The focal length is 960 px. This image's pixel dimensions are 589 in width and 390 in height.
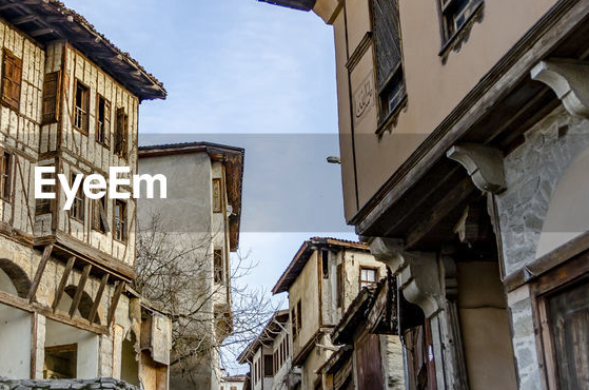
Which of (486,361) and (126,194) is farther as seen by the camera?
(126,194)

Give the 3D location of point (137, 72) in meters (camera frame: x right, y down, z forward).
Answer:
(-4.00, -3.13, 24.14)

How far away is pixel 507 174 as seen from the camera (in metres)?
8.06

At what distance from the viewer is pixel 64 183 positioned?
21.4 metres

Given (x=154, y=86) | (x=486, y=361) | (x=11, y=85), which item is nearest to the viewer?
(x=486, y=361)

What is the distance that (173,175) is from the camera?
32.3 meters

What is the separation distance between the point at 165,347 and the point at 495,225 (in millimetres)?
20635

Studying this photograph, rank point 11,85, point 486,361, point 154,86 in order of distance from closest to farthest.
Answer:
point 486,361 < point 11,85 < point 154,86

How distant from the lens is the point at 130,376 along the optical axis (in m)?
27.7

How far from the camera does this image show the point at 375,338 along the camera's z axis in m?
24.8

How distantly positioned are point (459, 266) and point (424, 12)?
2900 millimetres

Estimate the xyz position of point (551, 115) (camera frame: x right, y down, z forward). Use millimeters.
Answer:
(1890, -590, 7305)

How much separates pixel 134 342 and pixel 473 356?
672 inches

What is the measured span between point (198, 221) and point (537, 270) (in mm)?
24679

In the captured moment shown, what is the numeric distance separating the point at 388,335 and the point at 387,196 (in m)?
14.4

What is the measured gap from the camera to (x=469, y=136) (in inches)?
306

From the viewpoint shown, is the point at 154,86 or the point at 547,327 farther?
the point at 154,86

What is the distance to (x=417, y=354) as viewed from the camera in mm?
16062

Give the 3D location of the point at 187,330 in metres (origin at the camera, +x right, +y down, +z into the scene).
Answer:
(-3.45, 4.34, 30.60)

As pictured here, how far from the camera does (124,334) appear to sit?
2474 centimetres

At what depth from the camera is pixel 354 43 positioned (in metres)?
11.1

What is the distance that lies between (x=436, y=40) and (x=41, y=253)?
46.6ft

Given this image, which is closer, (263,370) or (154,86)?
(154,86)
